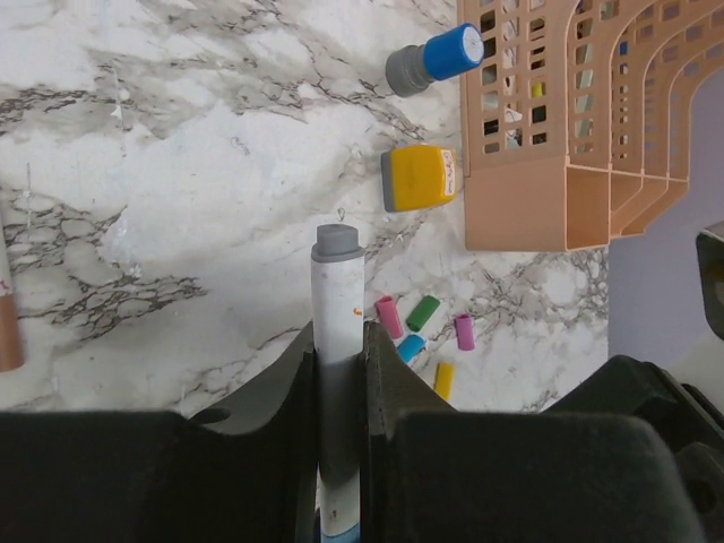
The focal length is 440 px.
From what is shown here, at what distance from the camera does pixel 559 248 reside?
0.326 metres

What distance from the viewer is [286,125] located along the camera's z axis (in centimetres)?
26.5

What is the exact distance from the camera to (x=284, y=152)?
266 mm

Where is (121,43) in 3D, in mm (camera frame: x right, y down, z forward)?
(-115, -110, 206)

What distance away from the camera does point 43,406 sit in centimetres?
19.2

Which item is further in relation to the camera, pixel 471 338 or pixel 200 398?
pixel 471 338

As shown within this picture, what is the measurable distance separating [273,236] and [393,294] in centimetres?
10.8

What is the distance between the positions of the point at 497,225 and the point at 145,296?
26.5 centimetres

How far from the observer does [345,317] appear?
0.106 metres

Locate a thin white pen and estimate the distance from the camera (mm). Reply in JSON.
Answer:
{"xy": [336, 299], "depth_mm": 104}

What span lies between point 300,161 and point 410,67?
10.6cm

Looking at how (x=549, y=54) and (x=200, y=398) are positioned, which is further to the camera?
(x=549, y=54)

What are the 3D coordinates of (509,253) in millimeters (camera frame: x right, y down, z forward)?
(141, -23, 434)

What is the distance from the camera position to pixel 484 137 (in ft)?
1.191

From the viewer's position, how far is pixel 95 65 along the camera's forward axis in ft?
0.654

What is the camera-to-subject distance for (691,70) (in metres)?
0.499

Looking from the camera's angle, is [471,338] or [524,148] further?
[471,338]

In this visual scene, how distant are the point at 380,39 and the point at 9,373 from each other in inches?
11.53
